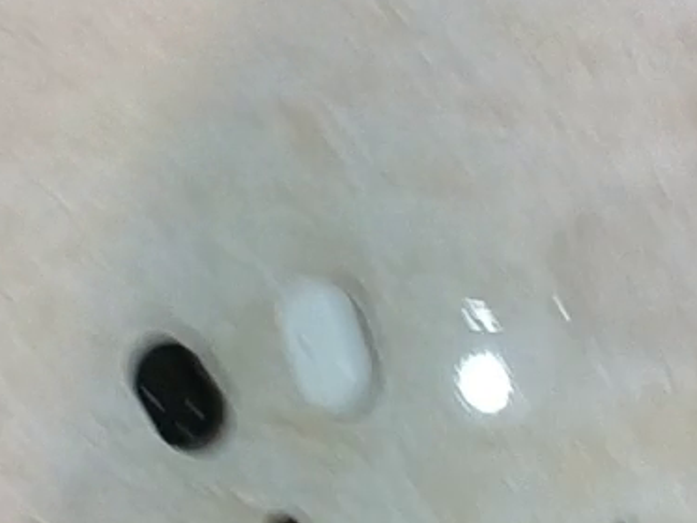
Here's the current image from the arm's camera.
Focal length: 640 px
- deeper object, point (x=161, y=60) vs point (x=426, y=225): Point (x=161, y=60).
- deeper object, point (x=141, y=396) vs point (x=182, y=75): Point (x=182, y=75).
- deeper object, point (x=686, y=275) vs point (x=385, y=264): Point (x=385, y=264).
- lens-to-point (x=561, y=445) distance: 11.3 in.
- distance between point (x=686, y=275) and point (x=426, y=225): 5.6 in.
- dist point (x=161, y=60) to point (x=182, y=75): 1.2 in.
